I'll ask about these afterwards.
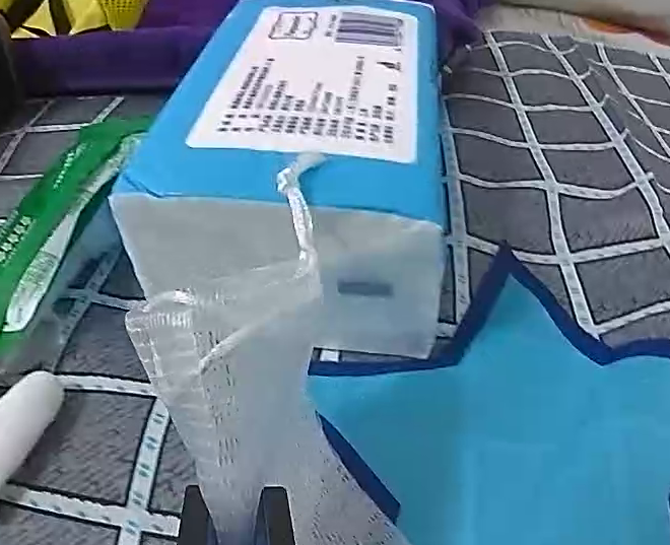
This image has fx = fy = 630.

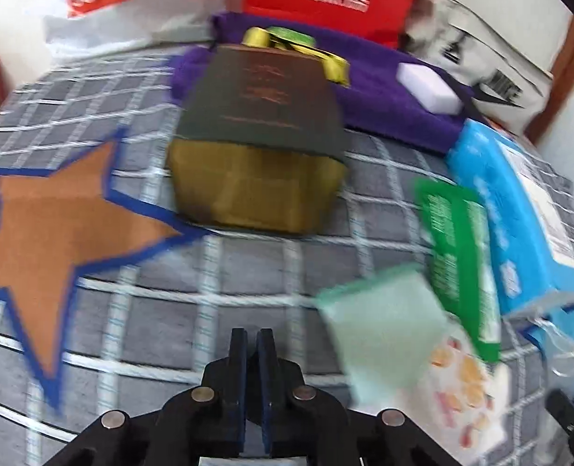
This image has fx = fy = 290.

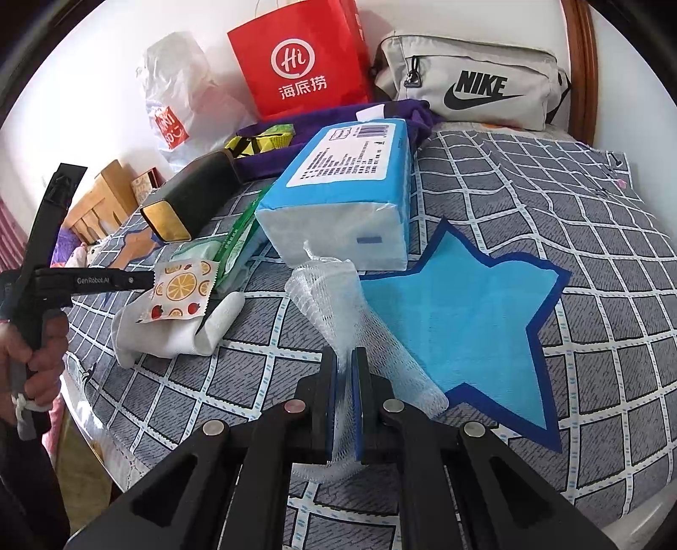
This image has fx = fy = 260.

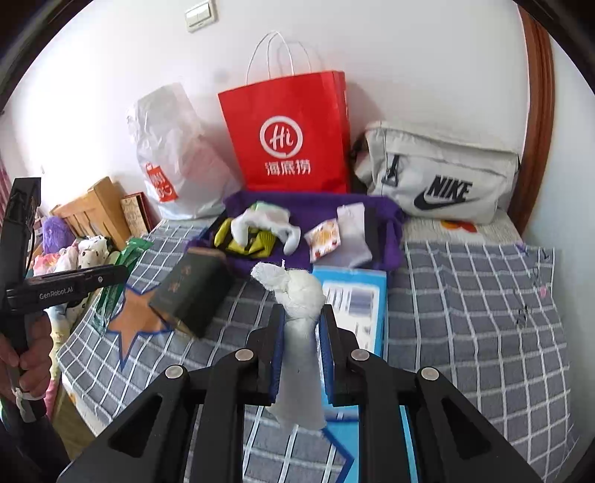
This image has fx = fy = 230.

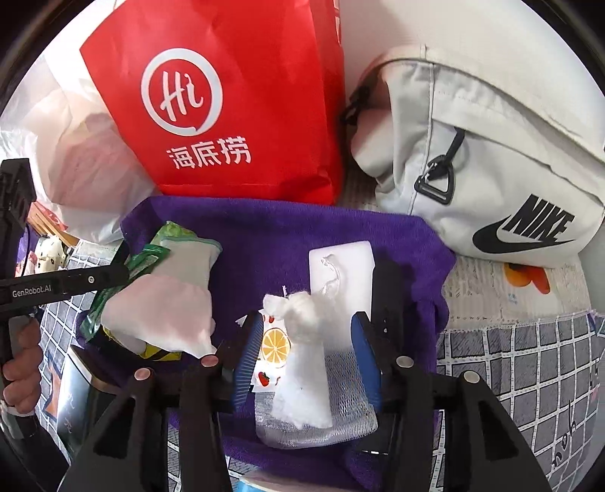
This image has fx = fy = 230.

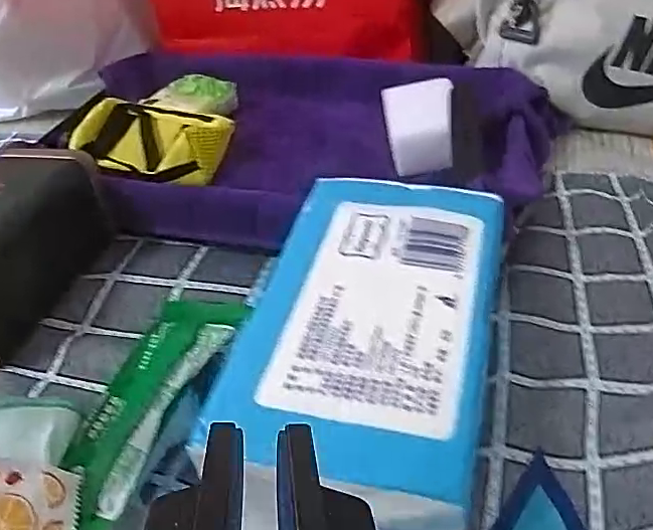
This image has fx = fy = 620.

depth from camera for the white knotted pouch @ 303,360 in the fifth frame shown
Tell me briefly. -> 5.3 inches or so.
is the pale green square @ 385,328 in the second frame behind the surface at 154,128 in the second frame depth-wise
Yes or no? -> no
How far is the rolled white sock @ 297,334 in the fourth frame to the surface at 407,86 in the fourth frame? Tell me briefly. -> Somewhere around 20.4 inches.
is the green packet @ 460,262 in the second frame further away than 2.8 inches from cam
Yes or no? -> yes
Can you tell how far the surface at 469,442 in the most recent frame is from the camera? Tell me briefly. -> 7.2 inches, roughly.
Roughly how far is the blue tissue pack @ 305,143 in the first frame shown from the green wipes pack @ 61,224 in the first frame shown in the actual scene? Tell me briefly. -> About 3.7 inches.
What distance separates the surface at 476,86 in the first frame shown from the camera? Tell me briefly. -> Depth: 12.7 inches.
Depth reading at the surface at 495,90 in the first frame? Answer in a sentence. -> It's roughly 12.6 inches from the lens.
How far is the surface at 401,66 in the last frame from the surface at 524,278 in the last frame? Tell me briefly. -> Just about 8.7 inches.
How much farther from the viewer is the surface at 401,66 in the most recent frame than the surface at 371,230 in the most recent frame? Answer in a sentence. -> It's 8.0 inches farther away.
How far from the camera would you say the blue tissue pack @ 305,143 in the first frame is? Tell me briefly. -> Depth: 6.7 inches.
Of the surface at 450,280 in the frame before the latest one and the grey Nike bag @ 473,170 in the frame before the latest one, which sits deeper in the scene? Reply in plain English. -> Probably the surface at 450,280 in the frame before the latest one.
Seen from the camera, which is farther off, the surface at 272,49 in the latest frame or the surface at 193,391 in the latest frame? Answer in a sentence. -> The surface at 272,49 in the latest frame is further.
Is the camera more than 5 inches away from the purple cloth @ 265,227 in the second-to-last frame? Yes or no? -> yes
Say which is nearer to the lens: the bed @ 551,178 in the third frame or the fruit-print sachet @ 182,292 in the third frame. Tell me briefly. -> Closer: the fruit-print sachet
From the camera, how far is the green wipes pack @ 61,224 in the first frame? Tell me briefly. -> 7.9 inches or so.
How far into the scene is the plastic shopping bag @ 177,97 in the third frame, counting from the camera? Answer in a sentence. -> The camera is 13.7 inches from the plastic shopping bag @ 177,97 in the third frame.
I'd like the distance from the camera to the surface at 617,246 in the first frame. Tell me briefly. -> About 8.7 inches.
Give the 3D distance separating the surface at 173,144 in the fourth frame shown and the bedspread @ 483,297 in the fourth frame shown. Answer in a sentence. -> The distance is about 23.9 inches.
